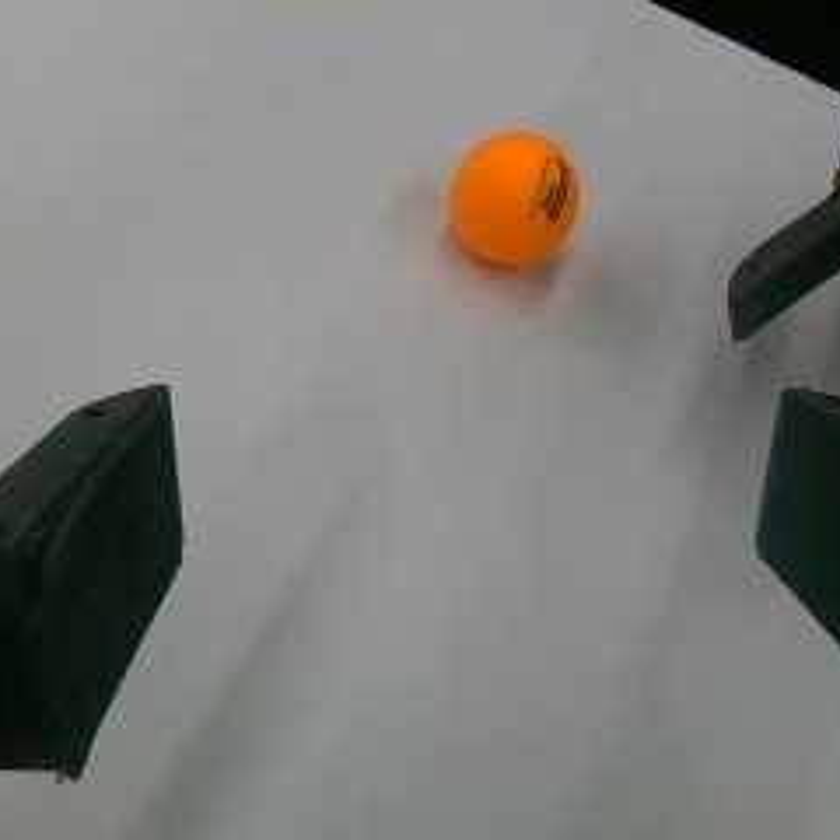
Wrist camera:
width of the ball, in cm?
3.8 cm
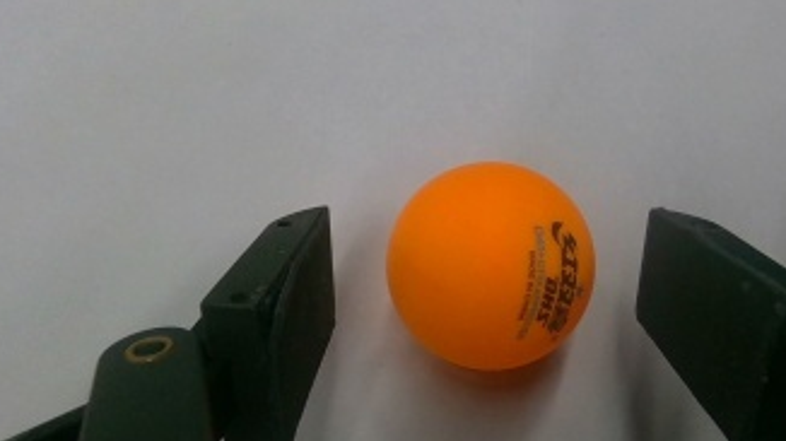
width of the orange ball, in cm?
3.6 cm
